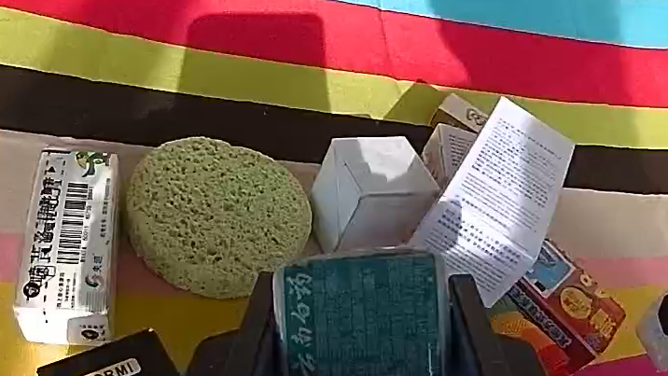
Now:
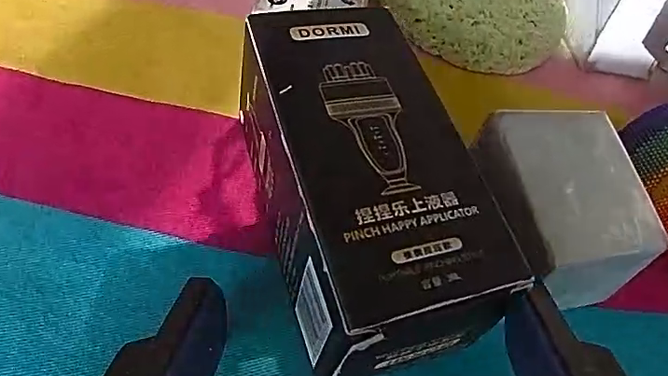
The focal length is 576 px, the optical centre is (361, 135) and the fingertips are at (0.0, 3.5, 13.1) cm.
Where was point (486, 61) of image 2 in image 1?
[230, 292]
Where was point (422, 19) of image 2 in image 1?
[166, 265]
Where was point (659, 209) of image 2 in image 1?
out of view
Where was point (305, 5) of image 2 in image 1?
[55, 296]
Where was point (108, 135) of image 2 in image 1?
out of view
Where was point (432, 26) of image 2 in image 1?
[176, 271]
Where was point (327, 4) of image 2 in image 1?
[74, 291]
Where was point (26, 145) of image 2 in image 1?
out of view
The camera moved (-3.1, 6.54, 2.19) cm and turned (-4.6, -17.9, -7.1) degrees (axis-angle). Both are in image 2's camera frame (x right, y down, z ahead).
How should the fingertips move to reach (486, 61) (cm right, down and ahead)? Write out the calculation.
Match in image 1: (230, 292)
Lens distortion: small
With the camera's turn undone = (230, 292) rotated by (4.6, 17.9, 7.1) degrees = (398, 234)
Shift in y = 234 - 61 = 173 px
Pixels from centre = 234 - 135 = 99 px
Depth = (focal length * move down - pixels from centre * move ahead) / shift = (576 * 6.54 - 99 * 2.19) / 173 = (3767.04 - 216.81) / 173 = 3550.23 / 173 = 20.5 cm
Right of the camera = (x - centre x) * depth / focal length = (486 - 361) * 20.5 / 576 = 4.4 cm
Down from the camera = (y - centre y) * depth / focal length = (61 - 135) * 20.5 / 576 = -2.6 cm
From the fingertips = (right, down, depth) - fingertips = (4.4, -2.6, 20.5) - (0.0, 3.5, 13.1) = (4.4, -6.1, 7.4) cm
Between the fingers? no
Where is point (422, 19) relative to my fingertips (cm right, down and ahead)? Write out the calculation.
Match in image 1: (166, 265)
Lens distortion: large, but it mostly cancels out here
With the camera's turn undone = (166, 265) rotated by (4.6, 17.9, 7.1) degrees = (343, 199)
Shift in y = 199 - 19 = 180 px
Pixels from centre = 199 - 135 = 64 px
Depth = (focal length * move down - pixels from centre * move ahead) / shift = (576 * 6.54 - 64 * 2.19) / 180 = (3767.04 - 140.16) / 180 = 3626.88 / 180 = 20.1 cm
Right of the camera = (x - centre x) * depth / focal length = (422 - 361) * 20.1 / 576 = 2.1 cm
Down from the camera = (y - centre y) * depth / focal length = (19 - 135) * 20.1 / 576 = -4.0 cm
From the fingertips = (right, down, depth) - fingertips = (2.1, -4.0, 20.1) - (0.0, 3.5, 13.1) = (2.1, -7.5, 7.0) cm
Between the fingers? no
